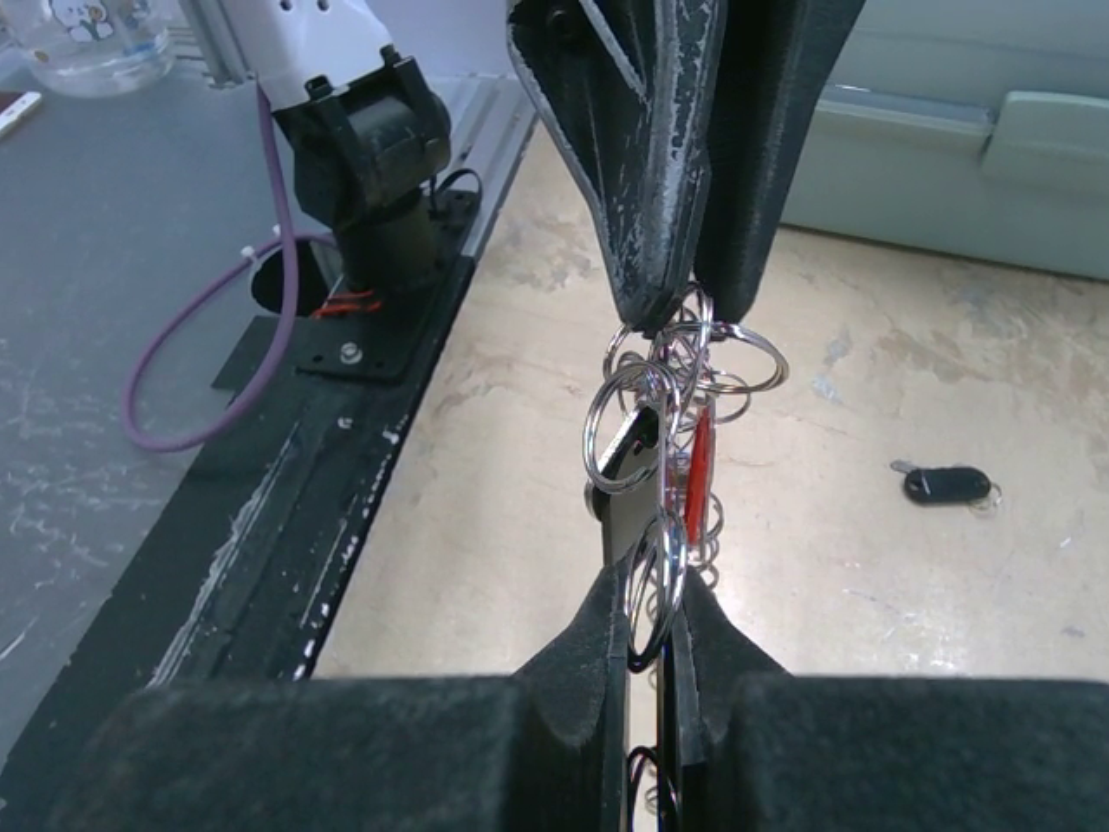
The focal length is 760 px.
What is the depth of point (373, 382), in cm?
47.0
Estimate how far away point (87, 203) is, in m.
0.582
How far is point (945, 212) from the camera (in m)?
0.522
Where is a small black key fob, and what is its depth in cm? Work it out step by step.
Pixel: (936, 486)
Edges: (903, 487), (990, 484)
Span in pixels = sqrt((990 - 903)^2 + (487 - 484)^2) = 87 px
Real span ≈ 5.0 cm
Distance from the camera = focal length * real span / span in pixels = 760 * 5.0 / 87 = 43.7 cm
